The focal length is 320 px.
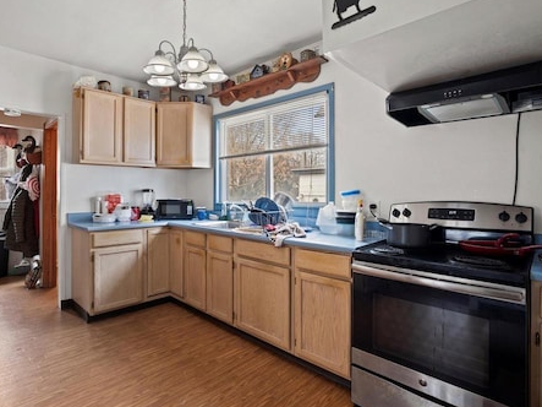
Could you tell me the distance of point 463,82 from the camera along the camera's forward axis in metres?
1.69

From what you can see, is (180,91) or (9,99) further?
(180,91)

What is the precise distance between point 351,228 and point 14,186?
4836mm

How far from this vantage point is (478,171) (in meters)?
2.06

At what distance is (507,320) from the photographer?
145cm

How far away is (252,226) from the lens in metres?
2.96

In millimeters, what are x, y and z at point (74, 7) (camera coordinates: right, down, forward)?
(-1426, -1411, 2057)

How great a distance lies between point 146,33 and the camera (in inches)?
97.7

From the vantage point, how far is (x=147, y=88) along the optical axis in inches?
145

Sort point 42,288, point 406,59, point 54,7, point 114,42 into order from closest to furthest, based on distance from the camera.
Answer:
point 406,59 < point 54,7 < point 114,42 < point 42,288

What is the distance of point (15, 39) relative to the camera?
2.47m

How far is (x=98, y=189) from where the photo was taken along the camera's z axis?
3.31 m

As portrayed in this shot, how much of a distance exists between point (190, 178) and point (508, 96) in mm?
3241

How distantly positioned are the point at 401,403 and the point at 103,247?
8.30ft

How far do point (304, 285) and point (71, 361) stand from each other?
1.74m

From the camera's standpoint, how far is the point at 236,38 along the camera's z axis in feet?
8.74

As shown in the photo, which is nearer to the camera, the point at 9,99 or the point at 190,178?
the point at 9,99

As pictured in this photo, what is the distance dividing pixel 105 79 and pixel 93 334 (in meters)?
2.67

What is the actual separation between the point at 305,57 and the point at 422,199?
1.51m

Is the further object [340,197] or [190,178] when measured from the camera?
[190,178]

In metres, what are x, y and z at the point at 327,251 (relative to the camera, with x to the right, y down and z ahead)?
(0.33, 0.29, 2.04)

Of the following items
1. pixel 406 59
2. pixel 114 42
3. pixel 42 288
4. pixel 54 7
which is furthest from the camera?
pixel 42 288

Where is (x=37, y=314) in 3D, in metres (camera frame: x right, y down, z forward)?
(-2.30, 1.08, 2.91)
